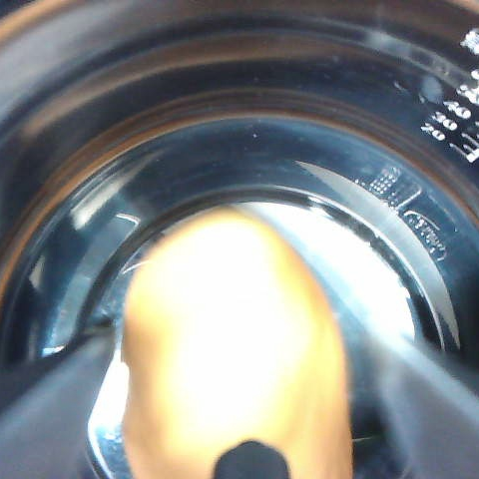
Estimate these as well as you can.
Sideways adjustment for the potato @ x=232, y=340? Left: 0.3 cm
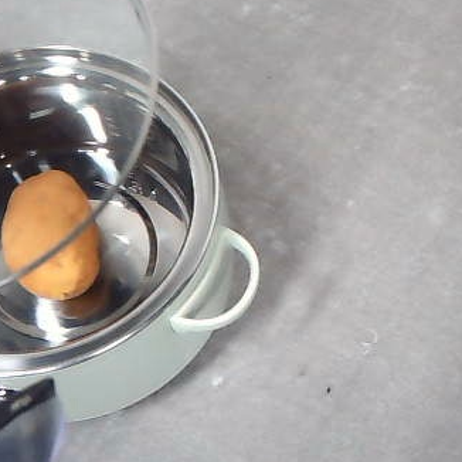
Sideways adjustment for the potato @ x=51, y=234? Left: 14.6 cm
